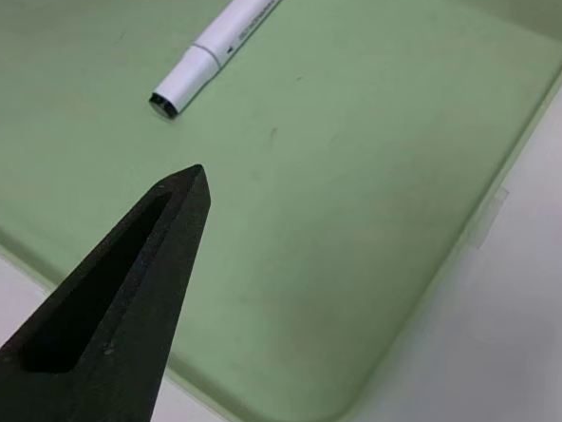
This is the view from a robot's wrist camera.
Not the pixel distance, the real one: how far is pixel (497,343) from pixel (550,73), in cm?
approx 13.3cm
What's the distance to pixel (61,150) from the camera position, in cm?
I'd say 32.6cm.
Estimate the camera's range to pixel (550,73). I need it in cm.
27.7cm, roughly.
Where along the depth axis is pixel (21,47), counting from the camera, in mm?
Estimated at 363mm.
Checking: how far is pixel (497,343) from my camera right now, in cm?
Approximately 23.4cm.
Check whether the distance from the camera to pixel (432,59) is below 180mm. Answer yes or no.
no
